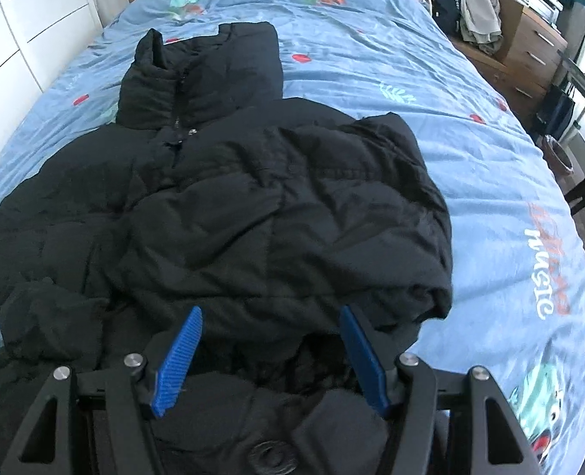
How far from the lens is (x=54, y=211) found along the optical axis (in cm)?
23.5

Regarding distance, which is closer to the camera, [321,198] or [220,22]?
[321,198]

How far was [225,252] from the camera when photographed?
0.588 ft

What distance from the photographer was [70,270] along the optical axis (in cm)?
20.9

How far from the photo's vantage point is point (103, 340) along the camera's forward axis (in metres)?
0.181

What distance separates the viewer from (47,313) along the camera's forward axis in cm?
16.6

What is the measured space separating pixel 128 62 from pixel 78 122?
26.2 cm

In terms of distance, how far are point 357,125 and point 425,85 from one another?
0.369 meters

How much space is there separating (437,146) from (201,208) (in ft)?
1.165

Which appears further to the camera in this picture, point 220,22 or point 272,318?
point 220,22

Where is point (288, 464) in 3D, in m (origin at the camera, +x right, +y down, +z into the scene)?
(0.001, 0.136, 0.117)

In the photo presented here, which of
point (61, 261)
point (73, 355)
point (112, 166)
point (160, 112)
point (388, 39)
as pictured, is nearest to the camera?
point (73, 355)

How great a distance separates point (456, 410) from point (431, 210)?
0.187m

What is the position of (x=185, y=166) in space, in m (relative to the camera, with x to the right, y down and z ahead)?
(-0.091, -0.062, 0.210)

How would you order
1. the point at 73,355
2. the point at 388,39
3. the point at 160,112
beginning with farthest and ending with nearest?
the point at 388,39 → the point at 160,112 → the point at 73,355

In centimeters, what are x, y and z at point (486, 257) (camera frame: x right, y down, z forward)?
(24.0, 2.4, 26.4)

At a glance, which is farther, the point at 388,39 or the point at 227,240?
the point at 388,39

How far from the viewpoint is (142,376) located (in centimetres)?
6.4

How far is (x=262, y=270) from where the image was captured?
0.555ft

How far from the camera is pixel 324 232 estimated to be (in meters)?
0.173

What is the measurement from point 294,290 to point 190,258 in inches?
3.12

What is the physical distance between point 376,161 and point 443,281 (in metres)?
0.118

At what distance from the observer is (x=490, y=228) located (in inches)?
11.18
